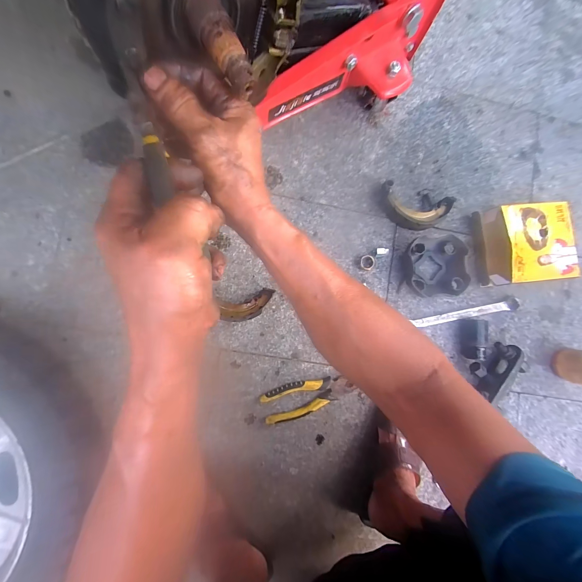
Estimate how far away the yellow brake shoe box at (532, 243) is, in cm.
52.9
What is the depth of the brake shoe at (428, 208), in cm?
51.6
